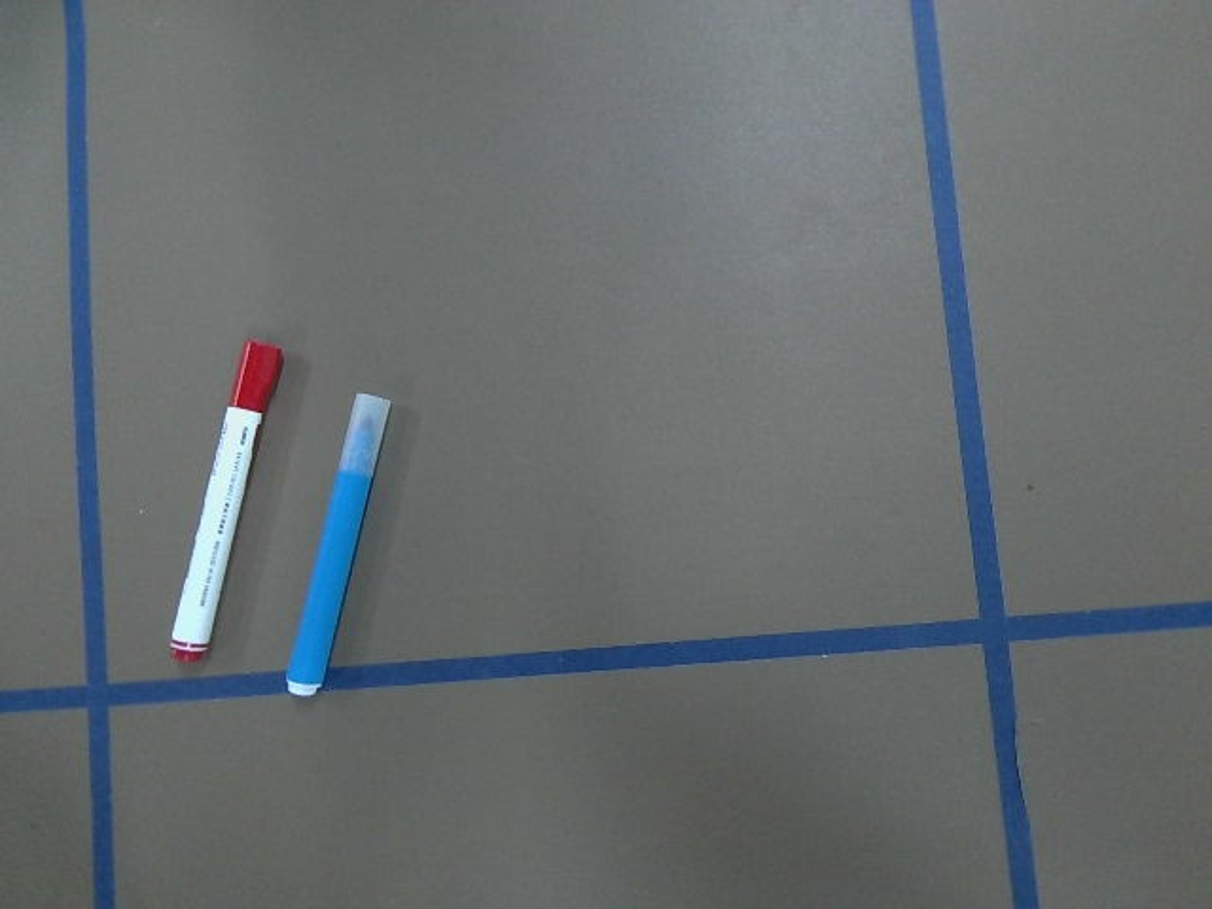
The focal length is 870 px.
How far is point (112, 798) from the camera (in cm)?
39.3
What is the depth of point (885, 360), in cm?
37.4
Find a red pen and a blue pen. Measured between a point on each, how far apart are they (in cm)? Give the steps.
Red pen: pixel (224, 502), depth ≈ 38.5 cm
Blue pen: pixel (338, 542), depth ≈ 38.0 cm
Offset in the image plane ≈ 5.5 cm
Depth offset = 38.5 - 38.0 = 0.5 cm
Distance = √(offset in the image plane² + depth offset²) = √(5.5² + 0.5²) = 5.5 cm
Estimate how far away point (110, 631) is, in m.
0.399
